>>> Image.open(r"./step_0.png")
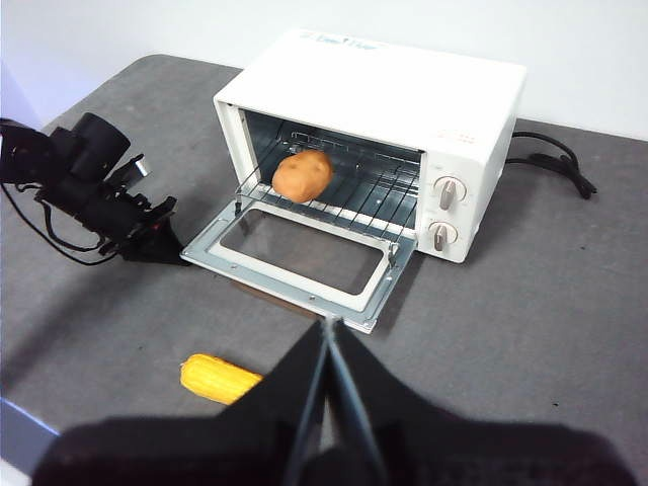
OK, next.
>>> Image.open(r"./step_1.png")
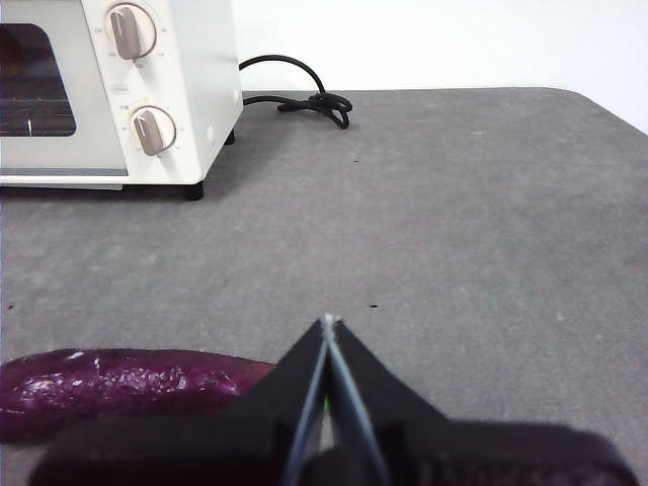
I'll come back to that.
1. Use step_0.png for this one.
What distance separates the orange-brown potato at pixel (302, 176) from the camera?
Measured from the camera, the orange-brown potato at pixel (302, 176) is 59.2 cm away.
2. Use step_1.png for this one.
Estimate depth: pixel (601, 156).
Relative to the camera, pixel (601, 156) sits at a depth of 52.7 cm.
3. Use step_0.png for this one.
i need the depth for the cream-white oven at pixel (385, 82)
By my estimate, the cream-white oven at pixel (385, 82) is 59.7 cm from the camera.
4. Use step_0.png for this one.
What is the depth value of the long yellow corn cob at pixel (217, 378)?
By my estimate, the long yellow corn cob at pixel (217, 378) is 51.6 cm from the camera.
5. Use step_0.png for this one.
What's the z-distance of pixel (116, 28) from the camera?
From the lens, pixel (116, 28) is about 112.0 cm away.
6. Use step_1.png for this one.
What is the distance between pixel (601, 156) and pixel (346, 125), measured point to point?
In the real scene, pixel (601, 156) and pixel (346, 125) are separated by 30.7 cm, point to point.
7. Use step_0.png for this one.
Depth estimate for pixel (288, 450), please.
From the lens, pixel (288, 450) is about 7.0 cm away.
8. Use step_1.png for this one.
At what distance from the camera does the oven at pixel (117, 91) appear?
Along the camera's viewing axis, the oven at pixel (117, 91) is 36.2 cm out.
